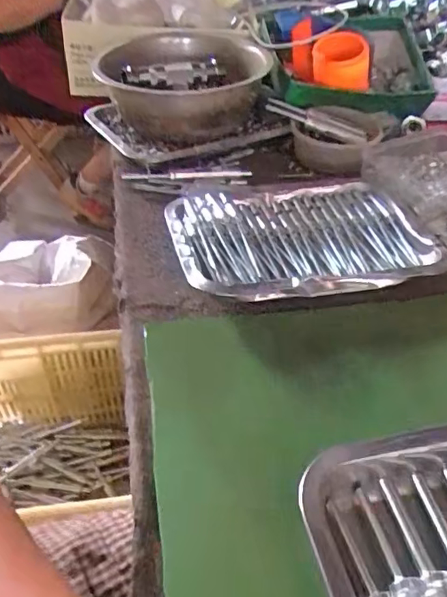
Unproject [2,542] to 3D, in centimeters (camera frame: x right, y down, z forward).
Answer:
(-11.0, 12.1, 26.6)

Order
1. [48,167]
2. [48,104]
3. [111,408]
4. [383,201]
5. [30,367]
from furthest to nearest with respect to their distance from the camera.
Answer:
[48,167], [48,104], [111,408], [30,367], [383,201]

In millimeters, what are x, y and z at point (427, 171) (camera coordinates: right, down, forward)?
(244, -152, 624)

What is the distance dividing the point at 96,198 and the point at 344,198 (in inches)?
38.39

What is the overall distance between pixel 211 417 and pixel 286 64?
53.9cm

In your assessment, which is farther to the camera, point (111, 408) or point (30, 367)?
point (111, 408)

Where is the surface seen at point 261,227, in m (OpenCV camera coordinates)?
(0.040, -0.075, 0.552)

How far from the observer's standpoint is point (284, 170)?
2.214ft

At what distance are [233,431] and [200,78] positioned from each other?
1.615 ft

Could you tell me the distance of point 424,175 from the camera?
617 mm

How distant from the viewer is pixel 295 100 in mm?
706

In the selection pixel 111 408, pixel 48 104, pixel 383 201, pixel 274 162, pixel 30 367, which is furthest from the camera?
pixel 48 104

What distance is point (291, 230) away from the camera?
0.547 meters

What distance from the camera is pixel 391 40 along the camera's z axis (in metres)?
0.796

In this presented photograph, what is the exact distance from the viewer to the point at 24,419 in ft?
3.174

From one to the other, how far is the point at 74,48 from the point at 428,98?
0.500 metres

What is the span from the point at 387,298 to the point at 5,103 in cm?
117.6

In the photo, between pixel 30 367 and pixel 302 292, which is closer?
pixel 302 292

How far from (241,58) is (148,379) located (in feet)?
1.625

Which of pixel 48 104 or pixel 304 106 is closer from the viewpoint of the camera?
pixel 304 106

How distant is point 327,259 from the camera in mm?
539

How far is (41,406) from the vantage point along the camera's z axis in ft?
3.179

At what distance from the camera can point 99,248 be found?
1.048 meters
